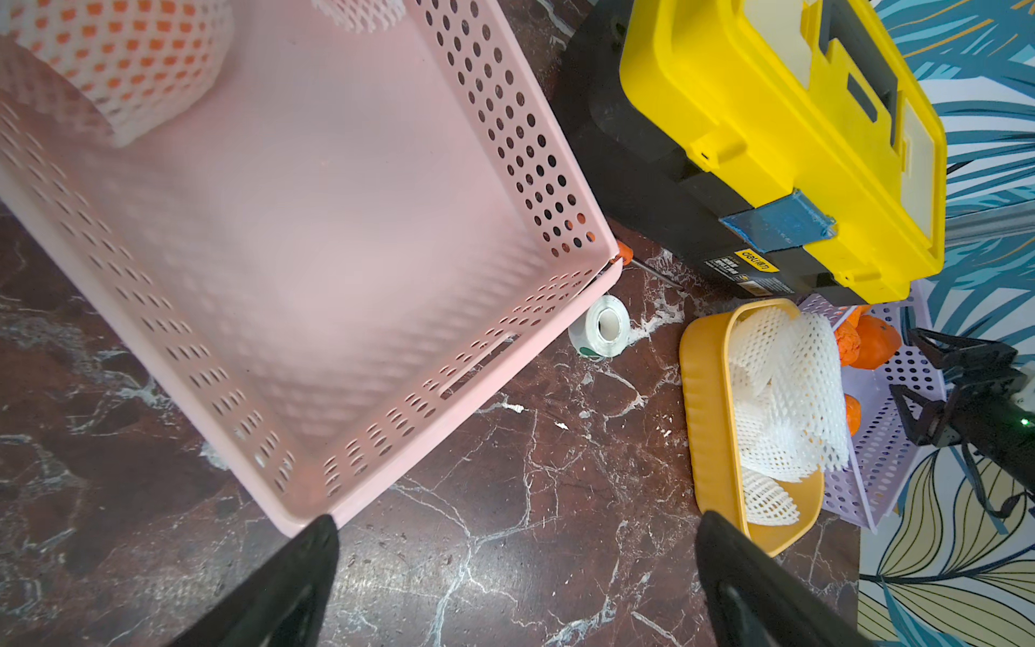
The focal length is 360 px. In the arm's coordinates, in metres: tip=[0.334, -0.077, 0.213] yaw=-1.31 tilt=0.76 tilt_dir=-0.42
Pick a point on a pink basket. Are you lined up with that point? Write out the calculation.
Pink basket: at (318, 246)
Going straight down, the gripper lands at: (406, 442)
Error right in the picture ~ -0.044 m
Error up in the picture ~ 0.114 m
Picture right, in the arm's axes = (cos(yaw), sin(yaw)) = (cos(-1.31), sin(-1.31)) = (0.258, -0.966)
Picture up, in the arm's axes = (-sin(yaw), cos(yaw)) = (0.966, 0.258)
Move = error right * picture right + error up * picture up = -0.044 * (0.258, -0.966) + 0.114 * (0.966, 0.258) = (0.099, 0.072) m
Goal = tip + move = (0.334, -0.077) + (0.099, 0.072) = (0.433, -0.005) m
Length of the move = sqrt(0.099**2 + 0.072**2) = 0.122 m
Lined up (within 0.02 m)? 0.122 >= 0.02, so no
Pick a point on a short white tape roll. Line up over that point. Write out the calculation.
Short white tape roll: at (598, 333)
Going straight down, the gripper lands at: (406, 442)
Error right in the picture ~ 0.181 m
Error up in the picture ~ 0.062 m
Picture right, in the arm's axes = (cos(yaw), sin(yaw)) = (cos(-1.31), sin(-1.31)) = (0.258, -0.966)
Picture up, in the arm's axes = (-sin(yaw), cos(yaw)) = (0.966, 0.258)
Move = error right * picture right + error up * picture up = 0.181 * (0.258, -0.966) + 0.062 * (0.966, 0.258) = (0.107, -0.159) m
Goal = tip + move = (0.334, -0.077) + (0.107, -0.159) = (0.441, -0.236) m
Length of the move = sqrt(0.107**2 + (-0.159)**2) = 0.192 m
Lined up before moving (within 0.02 m)? 0.192 >= 0.02, so no
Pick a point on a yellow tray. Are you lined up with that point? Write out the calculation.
Yellow tray: at (706, 338)
Going straight down, the gripper lands at: (406, 442)
Error right in the picture ~ 0.311 m
Error up in the picture ~ 0.060 m
Picture right, in the arm's axes = (cos(yaw), sin(yaw)) = (cos(-1.31), sin(-1.31)) = (0.258, -0.966)
Picture up, in the arm's axes = (-sin(yaw), cos(yaw)) = (0.966, 0.258)
Move = error right * picture right + error up * picture up = 0.311 * (0.258, -0.966) + 0.060 * (0.966, 0.258) = (0.138, -0.285) m
Goal = tip + move = (0.334, -0.077) + (0.138, -0.285) = (0.472, -0.362) m
Length of the move = sqrt(0.138**2 + (-0.285)**2) = 0.317 m
Lined up (within 0.02 m)? 0.317 >= 0.02, so no
